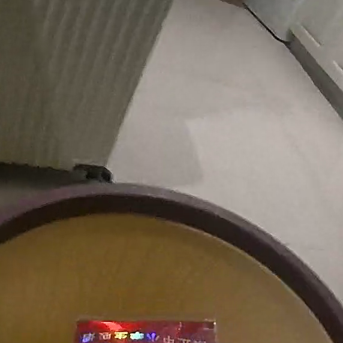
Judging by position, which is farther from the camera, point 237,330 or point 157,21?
point 157,21

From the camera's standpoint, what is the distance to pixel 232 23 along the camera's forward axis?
2377 millimetres

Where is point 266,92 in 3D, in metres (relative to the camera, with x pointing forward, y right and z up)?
(1.805, 0.386, 0.336)

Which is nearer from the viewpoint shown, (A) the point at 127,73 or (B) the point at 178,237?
(B) the point at 178,237

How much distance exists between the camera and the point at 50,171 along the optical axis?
3.207 ft

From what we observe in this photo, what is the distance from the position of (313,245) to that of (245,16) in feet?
6.083

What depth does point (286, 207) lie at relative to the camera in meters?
1.237

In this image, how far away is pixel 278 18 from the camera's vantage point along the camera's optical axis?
246.2cm

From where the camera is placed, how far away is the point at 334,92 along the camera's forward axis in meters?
2.007

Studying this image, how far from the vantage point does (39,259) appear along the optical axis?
0.779 ft

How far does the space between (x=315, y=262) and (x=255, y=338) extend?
903 millimetres

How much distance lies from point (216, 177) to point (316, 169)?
1.532 feet

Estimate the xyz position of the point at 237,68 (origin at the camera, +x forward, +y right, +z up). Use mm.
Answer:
(1877, 278, 452)

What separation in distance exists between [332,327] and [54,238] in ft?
0.554

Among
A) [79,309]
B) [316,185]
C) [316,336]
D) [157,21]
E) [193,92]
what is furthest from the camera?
[193,92]

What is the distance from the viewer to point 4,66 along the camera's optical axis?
0.741 m

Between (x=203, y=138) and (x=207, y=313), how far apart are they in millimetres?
1060

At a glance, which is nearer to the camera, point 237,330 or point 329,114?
point 237,330

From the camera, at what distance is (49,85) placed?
31.09 inches

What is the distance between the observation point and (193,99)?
1.494 m

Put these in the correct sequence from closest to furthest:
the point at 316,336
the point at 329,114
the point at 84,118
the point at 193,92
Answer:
1. the point at 316,336
2. the point at 84,118
3. the point at 193,92
4. the point at 329,114

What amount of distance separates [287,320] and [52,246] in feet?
0.491

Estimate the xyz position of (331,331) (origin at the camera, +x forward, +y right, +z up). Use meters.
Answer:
(0.240, 0.096, -0.090)
